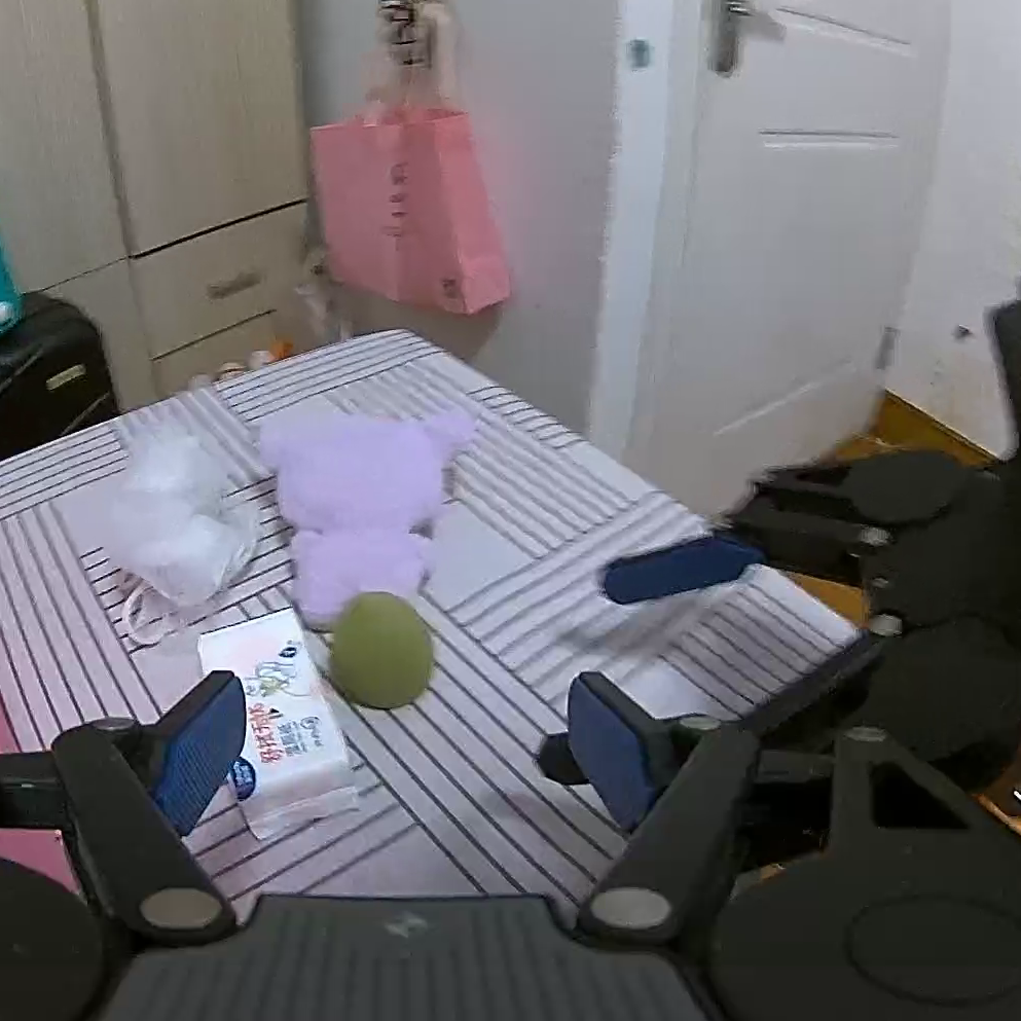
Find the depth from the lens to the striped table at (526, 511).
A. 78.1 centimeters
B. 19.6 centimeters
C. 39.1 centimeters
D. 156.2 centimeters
C.
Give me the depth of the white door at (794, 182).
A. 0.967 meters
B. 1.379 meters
A.
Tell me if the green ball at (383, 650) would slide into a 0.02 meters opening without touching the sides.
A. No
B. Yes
A.
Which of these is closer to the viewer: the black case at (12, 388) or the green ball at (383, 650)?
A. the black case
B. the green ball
B.
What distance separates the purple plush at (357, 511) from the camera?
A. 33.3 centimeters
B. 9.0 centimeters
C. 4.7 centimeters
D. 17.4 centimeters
A.
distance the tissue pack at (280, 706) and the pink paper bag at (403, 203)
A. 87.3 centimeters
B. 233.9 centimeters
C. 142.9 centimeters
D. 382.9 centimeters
A.
